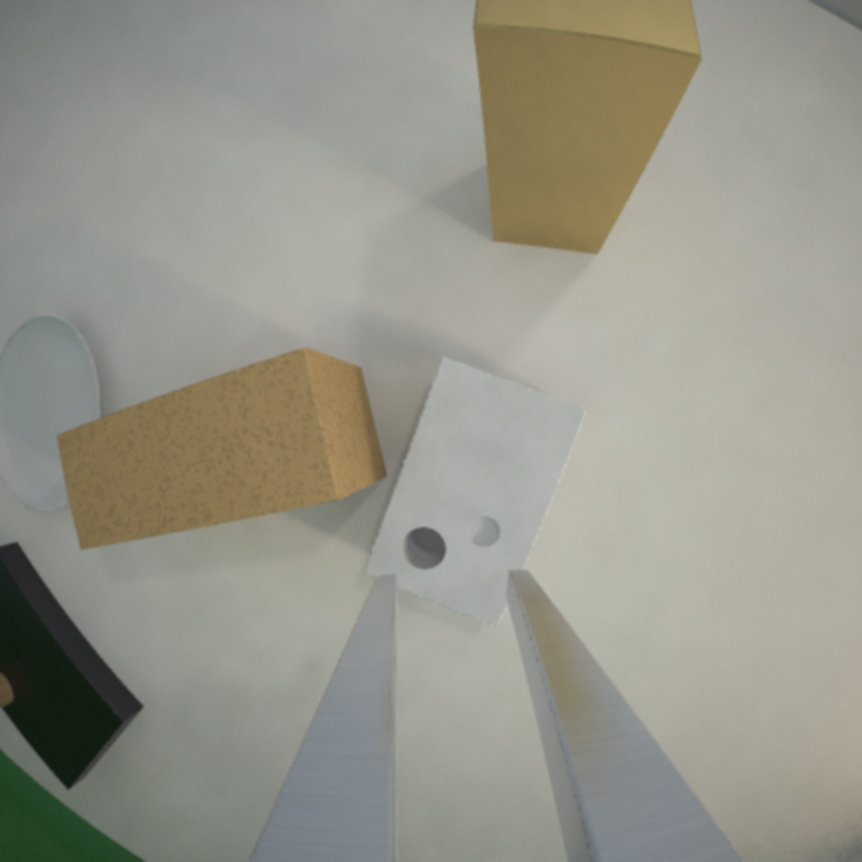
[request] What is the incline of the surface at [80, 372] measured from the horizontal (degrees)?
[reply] approximately 2 degrees
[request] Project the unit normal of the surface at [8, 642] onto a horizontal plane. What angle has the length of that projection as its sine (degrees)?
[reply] approximately 0 degrees
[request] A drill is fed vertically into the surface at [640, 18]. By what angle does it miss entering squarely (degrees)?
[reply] approximately 0 degrees
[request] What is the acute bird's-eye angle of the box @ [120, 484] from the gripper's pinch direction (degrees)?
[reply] approximately 13 degrees
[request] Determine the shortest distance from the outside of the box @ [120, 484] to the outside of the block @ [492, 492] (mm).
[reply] approximately 10 mm
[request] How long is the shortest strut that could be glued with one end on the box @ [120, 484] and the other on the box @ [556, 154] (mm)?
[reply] approximately 96 mm
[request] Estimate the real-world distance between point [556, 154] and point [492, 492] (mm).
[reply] approximately 143 mm
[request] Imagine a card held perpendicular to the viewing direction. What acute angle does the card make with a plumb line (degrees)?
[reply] approximately 82 degrees
